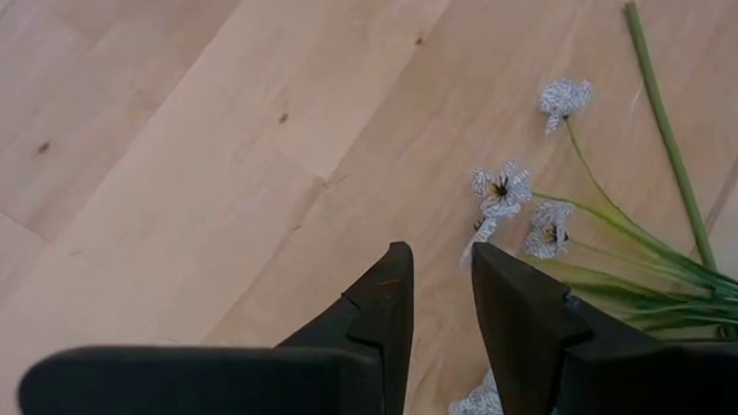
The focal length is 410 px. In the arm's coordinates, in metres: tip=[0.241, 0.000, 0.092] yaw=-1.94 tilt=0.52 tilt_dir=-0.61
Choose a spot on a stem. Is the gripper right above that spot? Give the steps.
Stem: pixel (633, 20)
Going straight down, the gripper lands at: (396, 264)
Offset right in the picture ≈ 0.140 m
Offset up in the picture ≈ 0.142 m
Picture right, in the arm's axes = (cos(yaw), sin(yaw)) = (cos(-1.94), sin(-1.94)) = (-0.361, -0.933)
Picture up, in the arm's axes = (-sin(yaw), cos(yaw)) = (0.933, -0.361)
Move = offset right * picture right + offset up * picture up = 0.140 * (-0.361, -0.933) + 0.142 * (0.933, -0.361) = (0.082, -0.182) m
Target = tip + move = (0.241, 0.000) + (0.082, -0.182) = (0.323, -0.182) m
Distance to move = sqrt(0.082^2 + (-0.182)^2) = 0.200 m
Lined up (within 0.02 m)? 0.200 >= 0.02, so no
